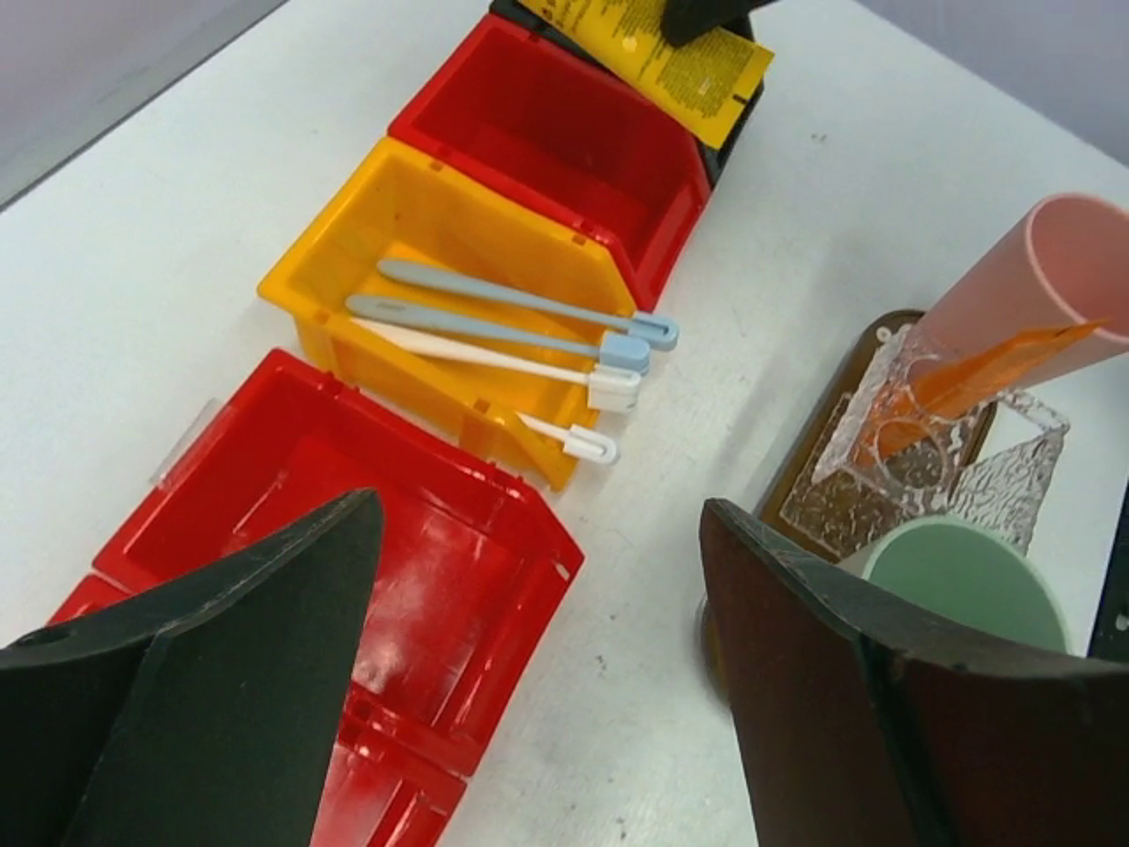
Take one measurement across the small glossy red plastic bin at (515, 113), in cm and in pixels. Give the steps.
Physical size ≈ 18.1 cm
Edges: (445, 66), (688, 235)
Apparent size = √((688 - 445)² + (235 - 66)²) = 296 px
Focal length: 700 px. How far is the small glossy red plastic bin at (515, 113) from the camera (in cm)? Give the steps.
Distance = focal length · physical size / apparent size = 700 · 18.1 / 296 = 42.8 cm
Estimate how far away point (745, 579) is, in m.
0.112
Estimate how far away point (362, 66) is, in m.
0.493
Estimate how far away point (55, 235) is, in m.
0.401
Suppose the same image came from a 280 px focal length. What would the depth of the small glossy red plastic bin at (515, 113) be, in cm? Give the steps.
Distance = focal length · physical size / apparent size = 280 · 18.1 / 296 = 17.1 cm
